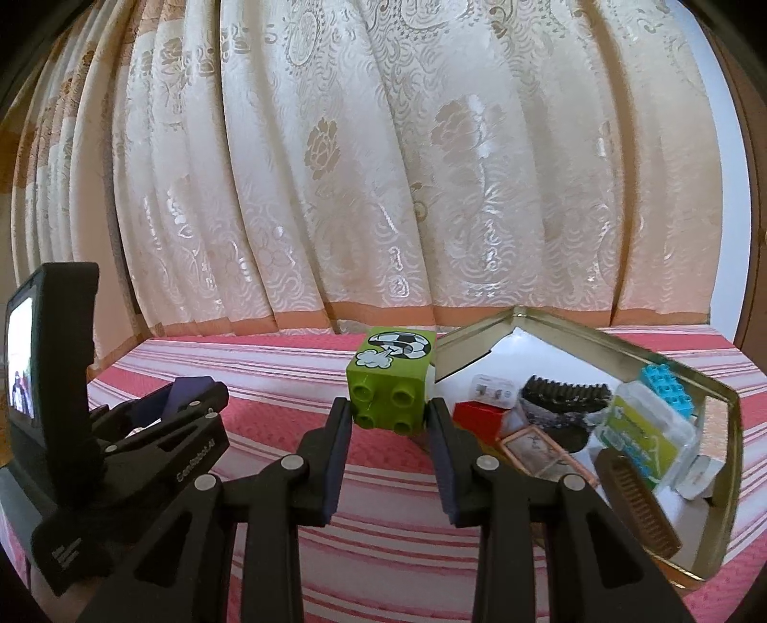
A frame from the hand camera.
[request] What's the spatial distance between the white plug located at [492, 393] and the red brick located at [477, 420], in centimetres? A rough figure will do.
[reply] I'd say 4 centimetres.
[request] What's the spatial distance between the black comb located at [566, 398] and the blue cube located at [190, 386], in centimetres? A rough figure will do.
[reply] I'd say 27 centimetres.
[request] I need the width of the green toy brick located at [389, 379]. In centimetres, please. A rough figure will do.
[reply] Somewhere near 3 centimetres.
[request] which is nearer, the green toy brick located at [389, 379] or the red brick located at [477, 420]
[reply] Closer: the green toy brick
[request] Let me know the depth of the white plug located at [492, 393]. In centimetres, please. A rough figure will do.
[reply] About 21 centimetres.
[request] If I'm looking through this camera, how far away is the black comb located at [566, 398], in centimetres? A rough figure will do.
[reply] Around 18 centimetres.
